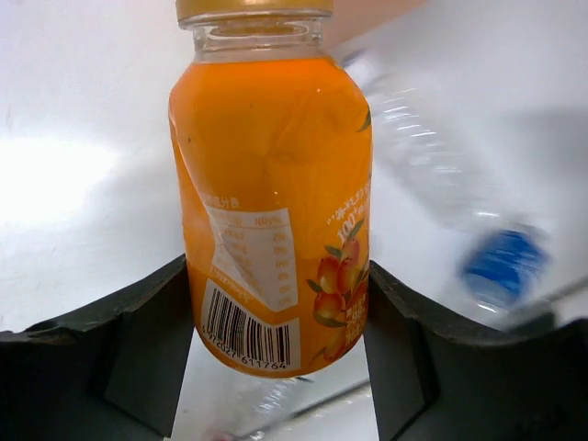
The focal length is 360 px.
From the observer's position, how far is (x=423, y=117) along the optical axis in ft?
1.277

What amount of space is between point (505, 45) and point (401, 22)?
166 mm

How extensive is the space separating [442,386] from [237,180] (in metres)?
0.060

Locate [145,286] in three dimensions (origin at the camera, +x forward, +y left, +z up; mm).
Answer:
(106, 44, -18)

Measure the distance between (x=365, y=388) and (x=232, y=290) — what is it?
1.105ft

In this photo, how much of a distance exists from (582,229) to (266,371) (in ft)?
2.072

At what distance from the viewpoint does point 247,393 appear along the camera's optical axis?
32.5 centimetres

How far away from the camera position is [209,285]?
103 mm

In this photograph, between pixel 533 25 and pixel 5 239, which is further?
pixel 533 25

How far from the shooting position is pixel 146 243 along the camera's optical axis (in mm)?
278

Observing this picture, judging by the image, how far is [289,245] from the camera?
0.296 ft

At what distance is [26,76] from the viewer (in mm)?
237

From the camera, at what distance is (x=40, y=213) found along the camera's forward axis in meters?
0.247

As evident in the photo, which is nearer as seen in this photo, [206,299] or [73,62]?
[206,299]

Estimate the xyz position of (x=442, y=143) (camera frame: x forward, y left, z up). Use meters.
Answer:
(0.404, -0.167, 0.090)

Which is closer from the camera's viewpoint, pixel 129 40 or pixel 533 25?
pixel 129 40

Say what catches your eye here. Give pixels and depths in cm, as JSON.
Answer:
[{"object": "orange-labelled bottle", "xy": [277, 211], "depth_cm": 8.7}]

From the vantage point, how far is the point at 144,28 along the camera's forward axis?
265 mm
